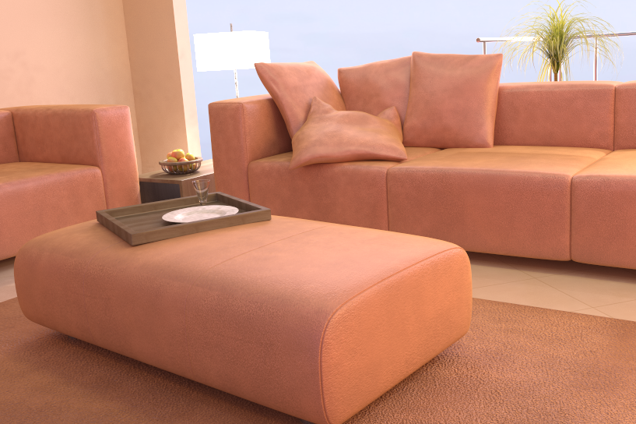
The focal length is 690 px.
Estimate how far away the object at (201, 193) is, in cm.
238.7
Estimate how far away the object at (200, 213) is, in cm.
220.6
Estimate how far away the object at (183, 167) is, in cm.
377.9
